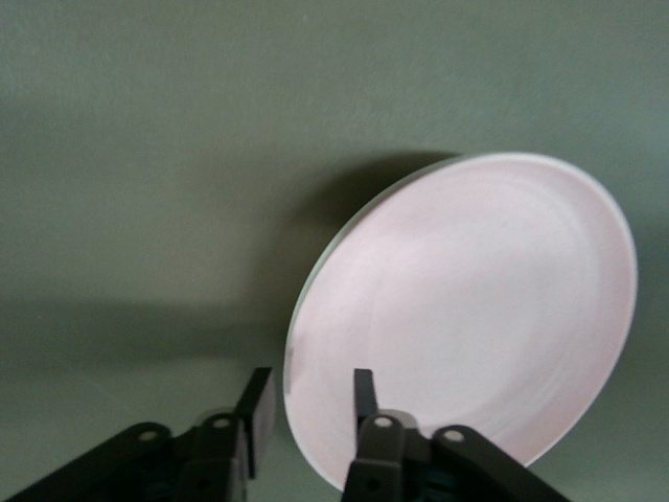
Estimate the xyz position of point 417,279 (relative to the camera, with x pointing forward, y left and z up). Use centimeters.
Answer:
(19.7, -3.9, -1.2)

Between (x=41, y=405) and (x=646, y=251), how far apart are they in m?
0.33

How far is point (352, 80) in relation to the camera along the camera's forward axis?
0.554 feet

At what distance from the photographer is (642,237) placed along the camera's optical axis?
0.24 metres

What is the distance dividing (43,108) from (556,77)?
8.59 inches

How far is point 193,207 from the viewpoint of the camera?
167mm

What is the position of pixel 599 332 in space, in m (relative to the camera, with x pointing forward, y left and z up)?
(0.222, -0.145, -0.042)

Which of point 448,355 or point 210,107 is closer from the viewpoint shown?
point 210,107

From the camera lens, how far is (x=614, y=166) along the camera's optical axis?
8.53 inches

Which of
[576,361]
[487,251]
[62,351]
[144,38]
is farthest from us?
[576,361]

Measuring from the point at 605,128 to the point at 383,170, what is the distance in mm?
124

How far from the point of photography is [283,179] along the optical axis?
17.3cm

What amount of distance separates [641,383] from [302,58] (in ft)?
0.99

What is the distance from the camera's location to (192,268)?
174 millimetres

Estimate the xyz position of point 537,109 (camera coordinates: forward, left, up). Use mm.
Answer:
(195, -97, 71)

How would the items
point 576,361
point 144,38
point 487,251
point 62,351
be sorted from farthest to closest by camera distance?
point 576,361
point 487,251
point 62,351
point 144,38

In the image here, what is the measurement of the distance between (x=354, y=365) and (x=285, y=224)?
0.08 metres

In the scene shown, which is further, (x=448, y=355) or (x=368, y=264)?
(x=448, y=355)

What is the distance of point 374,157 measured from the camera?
0.18 meters

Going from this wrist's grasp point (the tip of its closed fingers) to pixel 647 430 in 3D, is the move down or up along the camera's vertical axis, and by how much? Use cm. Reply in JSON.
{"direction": "down", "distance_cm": 6.6}

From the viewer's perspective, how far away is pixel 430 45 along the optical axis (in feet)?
0.57

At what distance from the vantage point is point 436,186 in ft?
0.57

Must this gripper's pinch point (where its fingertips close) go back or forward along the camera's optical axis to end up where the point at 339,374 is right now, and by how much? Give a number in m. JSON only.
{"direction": "forward", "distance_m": 0.033}

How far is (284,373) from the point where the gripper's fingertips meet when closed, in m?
0.02

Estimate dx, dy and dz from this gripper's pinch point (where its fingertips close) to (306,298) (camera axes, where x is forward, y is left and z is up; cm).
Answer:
(0.7, 0.3, 4.4)

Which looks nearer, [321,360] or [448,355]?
[321,360]

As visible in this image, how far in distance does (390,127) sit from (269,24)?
0.210 feet
